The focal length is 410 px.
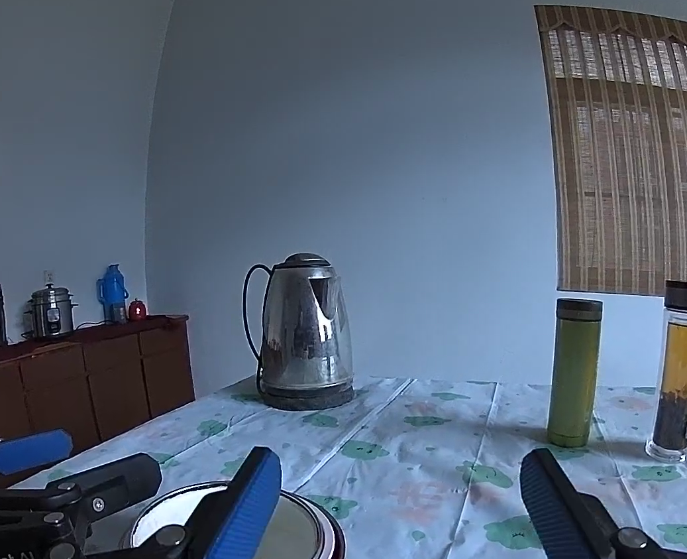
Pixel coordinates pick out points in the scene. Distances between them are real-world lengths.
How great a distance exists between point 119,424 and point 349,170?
183.2 centimetres

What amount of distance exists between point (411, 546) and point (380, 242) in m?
1.720

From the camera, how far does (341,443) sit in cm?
48.8

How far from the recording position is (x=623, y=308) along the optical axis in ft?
4.953

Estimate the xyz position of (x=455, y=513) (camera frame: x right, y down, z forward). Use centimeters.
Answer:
(9.7, 20.9, 31.2)

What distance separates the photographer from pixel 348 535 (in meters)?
0.293

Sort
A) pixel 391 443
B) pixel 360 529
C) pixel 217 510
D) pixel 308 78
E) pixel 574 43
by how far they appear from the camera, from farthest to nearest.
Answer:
pixel 308 78 → pixel 574 43 → pixel 391 443 → pixel 360 529 → pixel 217 510

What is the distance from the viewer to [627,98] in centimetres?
147.4

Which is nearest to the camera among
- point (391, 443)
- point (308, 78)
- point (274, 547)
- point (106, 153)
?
point (274, 547)

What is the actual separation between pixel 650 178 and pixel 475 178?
84.7 centimetres

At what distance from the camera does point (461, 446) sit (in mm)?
455

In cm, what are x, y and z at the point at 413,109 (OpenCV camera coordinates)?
(31.6, -84.7, 186.1)

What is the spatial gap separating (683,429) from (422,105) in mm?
1826

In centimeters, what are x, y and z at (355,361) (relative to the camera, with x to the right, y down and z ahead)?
(5.7, 40.4, 199.7)

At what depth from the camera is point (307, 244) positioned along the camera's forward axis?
83.04 inches

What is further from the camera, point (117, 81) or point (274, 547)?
point (117, 81)

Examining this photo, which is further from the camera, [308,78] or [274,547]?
[308,78]

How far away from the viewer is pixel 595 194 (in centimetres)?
157.3

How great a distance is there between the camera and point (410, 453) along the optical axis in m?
0.445

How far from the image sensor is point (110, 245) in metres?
2.407

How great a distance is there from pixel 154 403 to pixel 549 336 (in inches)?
86.31

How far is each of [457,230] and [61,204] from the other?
7.490ft

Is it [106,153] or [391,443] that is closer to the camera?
[391,443]
